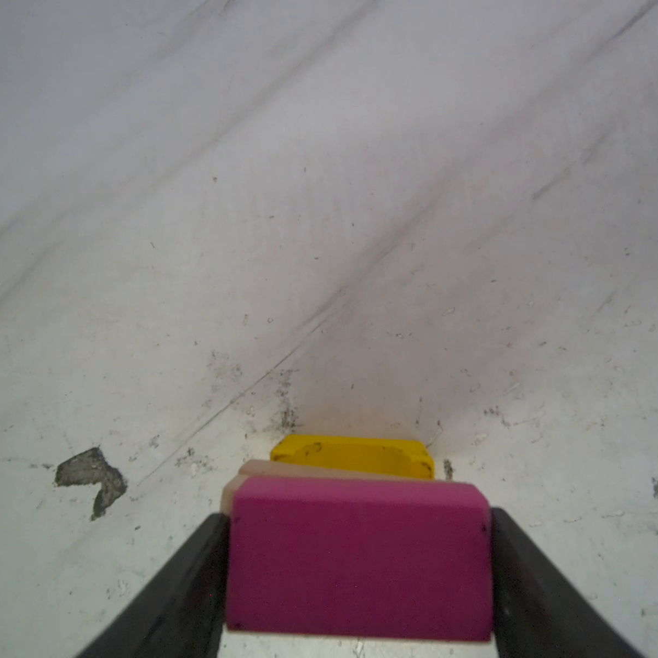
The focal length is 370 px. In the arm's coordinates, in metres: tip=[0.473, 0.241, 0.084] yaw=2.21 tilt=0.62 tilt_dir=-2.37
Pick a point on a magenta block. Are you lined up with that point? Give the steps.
Magenta block: at (360, 558)
Where the gripper would land if it went straight down: (348, 529)
Error right in the image ≈ 0.004 m
Error up in the image ≈ -0.002 m
Image right, in the arm's axes = (cos(yaw), sin(yaw)) = (cos(2.21), sin(2.21)) = (-0.597, 0.803)
Image up, in the arm's axes = (-sin(yaw), cos(yaw)) = (-0.803, -0.597)
Move = error right × image right + error up × image up = 0.004 × (-0.597, 0.803) + (-0.002) × (-0.803, -0.597) = (-0.001, 0.004) m
Goal = tip + move = (0.473, 0.241) + (-0.001, 0.004) = (0.472, 0.245) m
Length of the move = √((-0.001)² + 0.004²) = 0.004 m
Lined up (within 0.02 m)? 0.004 < 0.02, so yes
